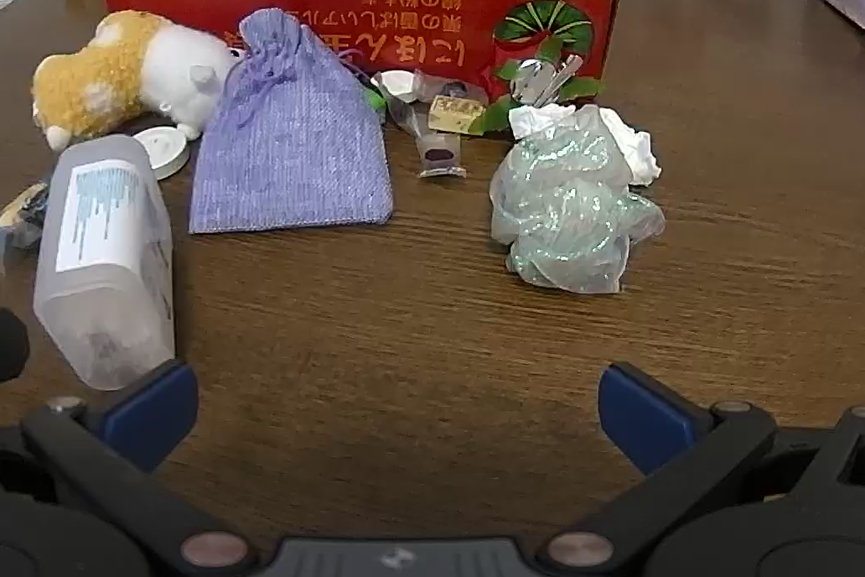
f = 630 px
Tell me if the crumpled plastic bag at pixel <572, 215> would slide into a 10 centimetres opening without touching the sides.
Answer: Yep
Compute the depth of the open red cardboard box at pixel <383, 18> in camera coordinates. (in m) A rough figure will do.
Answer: Somewhere near 0.35 metres.
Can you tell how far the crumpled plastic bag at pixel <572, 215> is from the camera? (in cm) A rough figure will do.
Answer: Roughly 23 centimetres.
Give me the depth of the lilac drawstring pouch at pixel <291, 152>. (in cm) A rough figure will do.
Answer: About 29 centimetres from the camera.
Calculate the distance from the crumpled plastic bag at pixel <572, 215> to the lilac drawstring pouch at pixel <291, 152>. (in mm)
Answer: Just about 135 millimetres.
